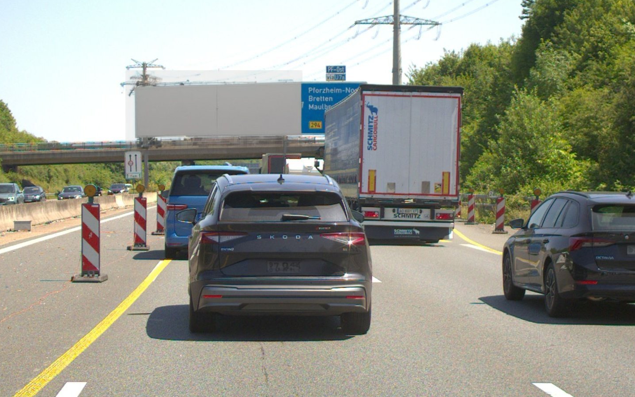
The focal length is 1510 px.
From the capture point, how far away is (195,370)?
39.9ft

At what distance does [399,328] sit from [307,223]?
98.9 inches

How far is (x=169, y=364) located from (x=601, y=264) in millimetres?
5504

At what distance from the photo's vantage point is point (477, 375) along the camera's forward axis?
39.8 ft

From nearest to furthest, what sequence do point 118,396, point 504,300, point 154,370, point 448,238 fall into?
point 118,396, point 154,370, point 504,300, point 448,238

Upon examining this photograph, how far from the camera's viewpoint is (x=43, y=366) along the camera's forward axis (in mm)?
12388

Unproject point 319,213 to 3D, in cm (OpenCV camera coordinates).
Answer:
(2, 14, 1414)

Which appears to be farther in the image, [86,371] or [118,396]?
[86,371]

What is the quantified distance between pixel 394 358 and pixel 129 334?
317 centimetres

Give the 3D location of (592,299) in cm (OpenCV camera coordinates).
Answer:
(297, 108, 1643)

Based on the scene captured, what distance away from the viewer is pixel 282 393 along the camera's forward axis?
36.2 ft

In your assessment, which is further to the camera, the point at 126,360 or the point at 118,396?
the point at 126,360

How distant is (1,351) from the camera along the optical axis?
13408 mm

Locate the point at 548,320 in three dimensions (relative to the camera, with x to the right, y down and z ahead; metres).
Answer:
(2.65, 1.39, 17.43)

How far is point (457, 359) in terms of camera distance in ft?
43.6

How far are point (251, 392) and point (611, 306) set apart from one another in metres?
6.19

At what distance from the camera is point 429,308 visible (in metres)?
18.7

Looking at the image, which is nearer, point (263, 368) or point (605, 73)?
point (263, 368)

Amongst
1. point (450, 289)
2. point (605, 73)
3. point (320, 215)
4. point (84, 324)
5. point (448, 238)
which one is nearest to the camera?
point (320, 215)

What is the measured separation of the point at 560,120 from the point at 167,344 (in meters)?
52.9

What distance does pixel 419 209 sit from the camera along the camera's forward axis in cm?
3773

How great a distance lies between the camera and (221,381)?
11.6m

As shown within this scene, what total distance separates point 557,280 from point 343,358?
5.40m
